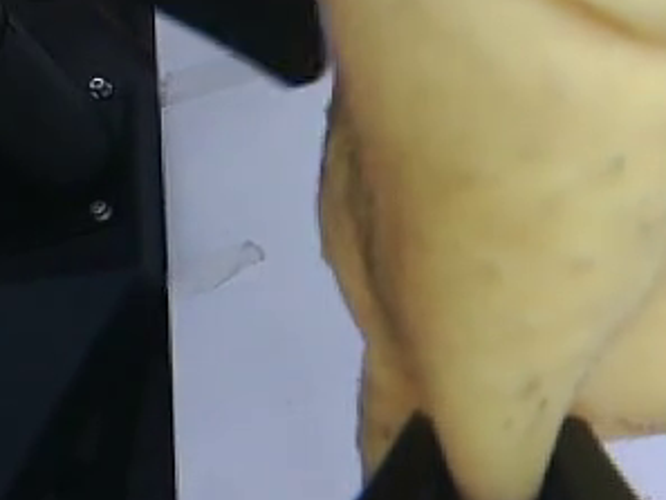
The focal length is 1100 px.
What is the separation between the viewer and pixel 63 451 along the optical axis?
0.46 m

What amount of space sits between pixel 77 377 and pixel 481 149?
39.2 centimetres

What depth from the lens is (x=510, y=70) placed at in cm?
8.8

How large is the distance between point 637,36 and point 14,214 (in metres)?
0.43

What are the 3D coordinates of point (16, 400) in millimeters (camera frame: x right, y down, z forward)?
(-124, 60, 463)

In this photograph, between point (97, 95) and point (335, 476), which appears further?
point (97, 95)

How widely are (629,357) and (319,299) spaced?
13.81 inches

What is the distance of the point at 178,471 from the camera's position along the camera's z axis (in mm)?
443

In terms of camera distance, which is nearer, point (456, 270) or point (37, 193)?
point (456, 270)

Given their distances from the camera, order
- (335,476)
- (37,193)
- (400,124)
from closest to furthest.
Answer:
(400,124), (335,476), (37,193)

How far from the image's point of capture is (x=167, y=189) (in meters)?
0.52

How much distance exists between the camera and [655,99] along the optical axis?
0.09 m

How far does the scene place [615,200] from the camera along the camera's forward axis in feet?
0.30

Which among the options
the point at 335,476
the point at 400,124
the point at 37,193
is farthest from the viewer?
the point at 37,193

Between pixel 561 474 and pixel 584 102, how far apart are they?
1.34 inches

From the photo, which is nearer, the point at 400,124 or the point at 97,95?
the point at 400,124

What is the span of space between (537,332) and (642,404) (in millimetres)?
26

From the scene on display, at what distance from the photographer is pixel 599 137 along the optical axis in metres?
0.09

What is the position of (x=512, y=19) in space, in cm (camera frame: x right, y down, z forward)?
(1.4, -1.8, 8.6)

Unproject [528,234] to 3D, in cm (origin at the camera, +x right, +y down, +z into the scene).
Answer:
(1.7, -0.1, 9.4)

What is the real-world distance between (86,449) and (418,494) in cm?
38.9

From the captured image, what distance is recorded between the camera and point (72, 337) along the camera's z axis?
468mm

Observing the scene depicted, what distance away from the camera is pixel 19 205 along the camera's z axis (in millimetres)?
484
